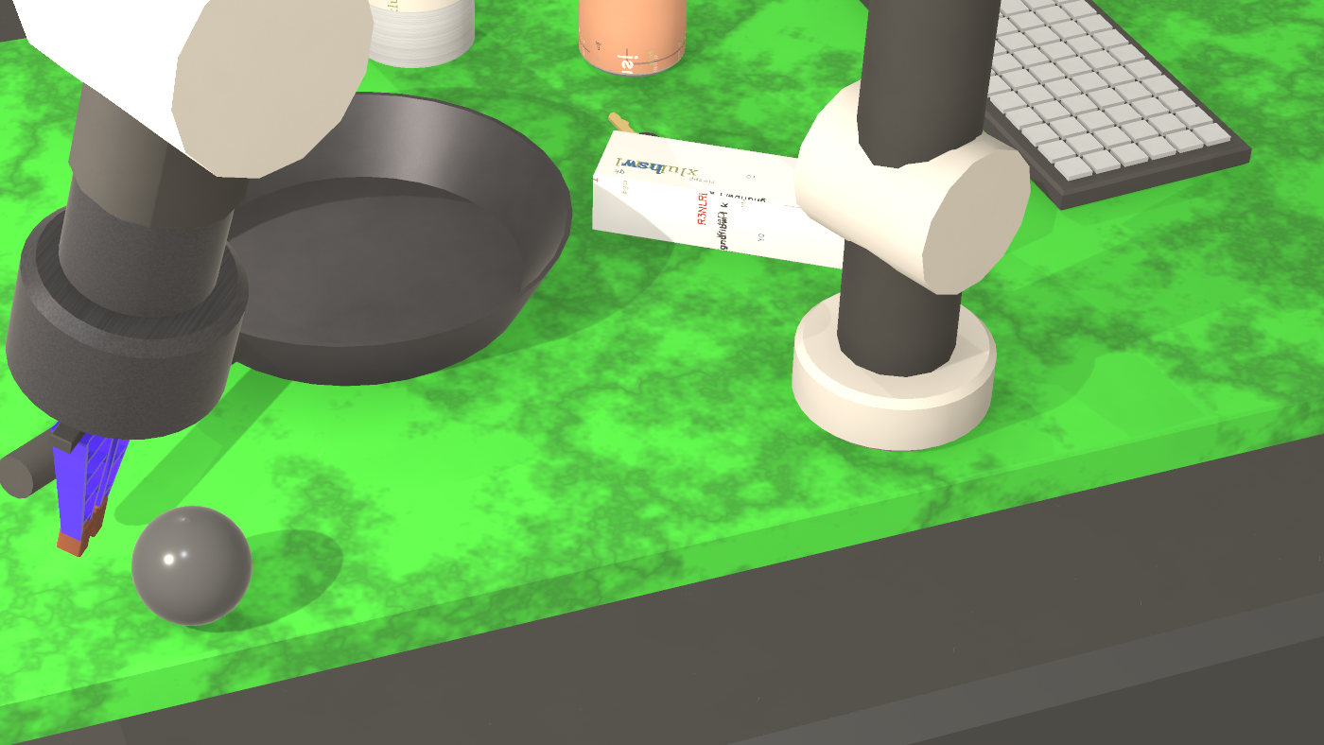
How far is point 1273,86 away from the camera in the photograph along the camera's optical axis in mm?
1748

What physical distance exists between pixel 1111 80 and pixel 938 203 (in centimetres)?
39.3

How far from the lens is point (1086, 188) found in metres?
1.633

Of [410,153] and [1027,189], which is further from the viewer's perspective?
[410,153]

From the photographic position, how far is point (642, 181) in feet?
5.187

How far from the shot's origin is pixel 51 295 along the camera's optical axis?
3.232ft

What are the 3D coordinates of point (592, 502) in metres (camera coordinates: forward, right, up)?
(1.425, -0.035, -0.066)

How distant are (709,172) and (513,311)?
0.157 meters

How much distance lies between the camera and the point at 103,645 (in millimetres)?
1335

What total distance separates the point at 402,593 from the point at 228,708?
0.814m

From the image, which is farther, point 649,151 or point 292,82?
point 649,151

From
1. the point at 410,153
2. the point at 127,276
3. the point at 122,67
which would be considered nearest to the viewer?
the point at 122,67

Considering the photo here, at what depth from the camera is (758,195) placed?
61.95 inches

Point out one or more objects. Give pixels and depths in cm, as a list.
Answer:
- pan [383,251]: 158.1 cm

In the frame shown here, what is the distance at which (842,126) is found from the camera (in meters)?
1.400

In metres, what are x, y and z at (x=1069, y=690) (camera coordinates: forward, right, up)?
(0.971, 0.140, -0.109)

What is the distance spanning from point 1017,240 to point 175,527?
541mm

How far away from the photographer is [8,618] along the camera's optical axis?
53.05 inches
